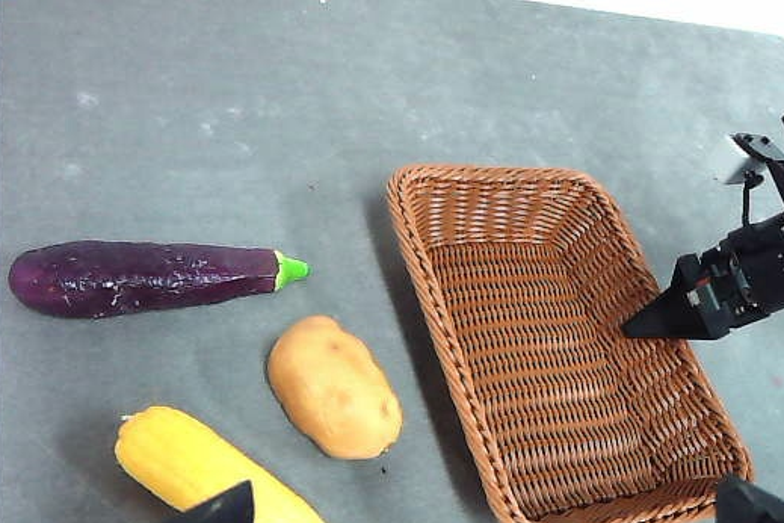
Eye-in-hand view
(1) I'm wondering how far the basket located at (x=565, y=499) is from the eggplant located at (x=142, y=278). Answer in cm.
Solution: 29.8 centimeters
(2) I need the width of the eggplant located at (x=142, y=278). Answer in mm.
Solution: 40 millimeters
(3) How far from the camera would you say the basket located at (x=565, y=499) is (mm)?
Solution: 462 millimeters
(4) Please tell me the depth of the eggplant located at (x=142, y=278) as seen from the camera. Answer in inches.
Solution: 16.0 inches
